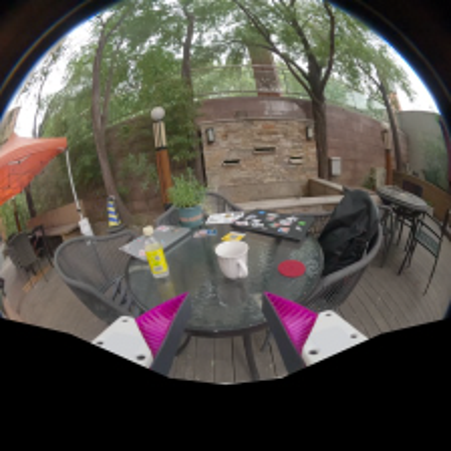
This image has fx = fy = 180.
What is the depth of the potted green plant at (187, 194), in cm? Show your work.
True size: about 26.2 cm
Opposite edges: (179, 178), (201, 222)
Apparent size = sqrt((201 - 179)^2 + (222 - 178)^2) = 49 px
Depth = focal length * true size / apparent size = 180 * 26.2 / 49 = 96.2 cm
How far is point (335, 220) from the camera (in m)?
0.704
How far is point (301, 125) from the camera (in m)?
3.317
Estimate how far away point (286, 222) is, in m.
0.792
